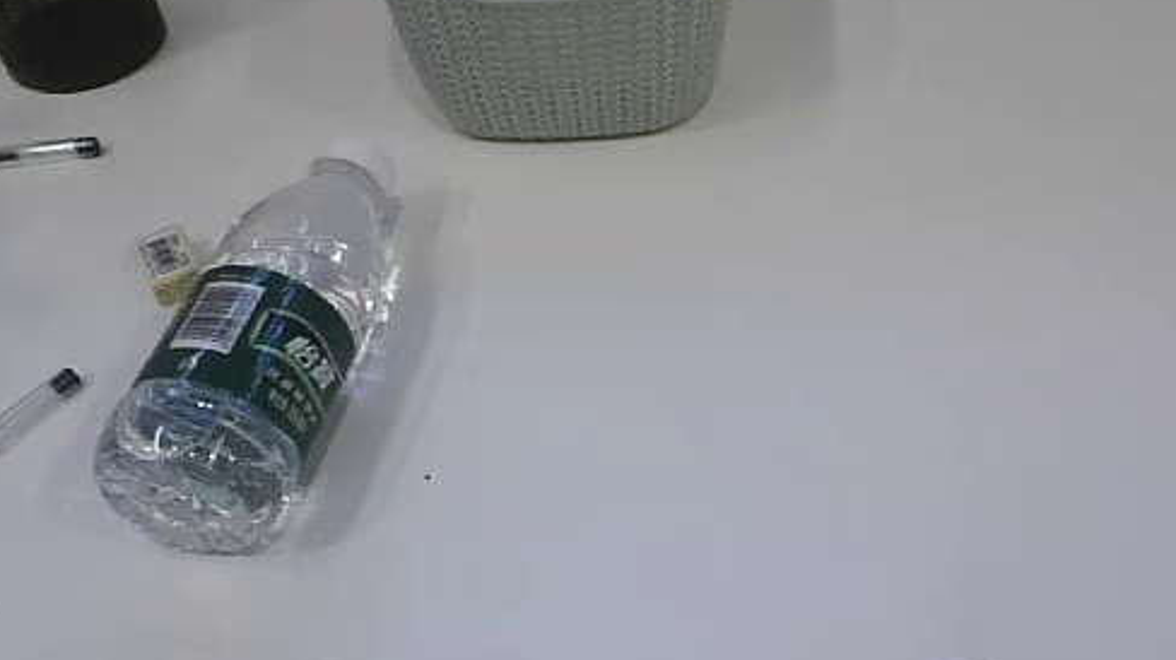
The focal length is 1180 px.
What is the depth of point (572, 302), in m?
0.469
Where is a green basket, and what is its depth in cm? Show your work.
Location: (550, 22)
Edges: (396, 33), (724, 33)
Size in the image = 724 − 396 = 328 px
Actual size ≈ 13.8 cm
Distance = focal length × actual size / size in the image = 1180 × 13.8 / 328 = 49.6 cm
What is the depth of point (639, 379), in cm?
44.1
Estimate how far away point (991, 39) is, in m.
0.560
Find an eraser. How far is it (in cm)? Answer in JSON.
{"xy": [165, 254], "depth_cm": 48.4}
